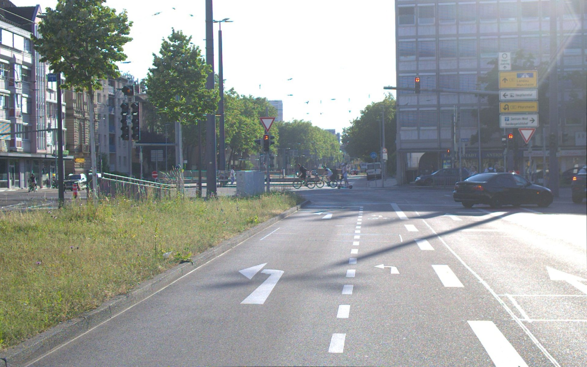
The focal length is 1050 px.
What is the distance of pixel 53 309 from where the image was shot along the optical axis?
384 inches

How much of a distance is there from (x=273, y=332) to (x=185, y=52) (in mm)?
22397

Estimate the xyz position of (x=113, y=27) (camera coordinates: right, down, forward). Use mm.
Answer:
(-3612, -3077, 21252)

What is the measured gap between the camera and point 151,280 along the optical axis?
12.9 m

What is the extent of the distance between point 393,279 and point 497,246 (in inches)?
261

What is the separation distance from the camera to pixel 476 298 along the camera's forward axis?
12388 millimetres

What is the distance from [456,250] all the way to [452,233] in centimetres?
532

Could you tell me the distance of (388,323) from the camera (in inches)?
410

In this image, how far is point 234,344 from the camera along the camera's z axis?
29.7 ft

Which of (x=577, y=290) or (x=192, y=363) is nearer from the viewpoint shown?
(x=192, y=363)

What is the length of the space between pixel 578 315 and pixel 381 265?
5.62 metres

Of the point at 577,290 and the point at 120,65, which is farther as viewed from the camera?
the point at 120,65

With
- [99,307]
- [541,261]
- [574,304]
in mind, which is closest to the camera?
[99,307]

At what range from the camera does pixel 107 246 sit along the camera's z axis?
16857 mm

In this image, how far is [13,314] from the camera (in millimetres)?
9263

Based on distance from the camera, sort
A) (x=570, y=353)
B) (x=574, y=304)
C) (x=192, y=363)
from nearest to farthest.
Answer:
(x=192, y=363), (x=570, y=353), (x=574, y=304)

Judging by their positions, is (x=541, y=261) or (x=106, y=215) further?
(x=106, y=215)

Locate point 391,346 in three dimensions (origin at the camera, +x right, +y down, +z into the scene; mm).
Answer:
(856, 1421, 8965)

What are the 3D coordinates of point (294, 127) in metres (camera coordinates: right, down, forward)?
(0.15, -2.50, 50.95)

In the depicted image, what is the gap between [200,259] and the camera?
52.1 feet

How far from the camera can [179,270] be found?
1430 centimetres

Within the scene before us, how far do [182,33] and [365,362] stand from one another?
24.1 meters

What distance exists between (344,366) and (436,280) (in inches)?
251
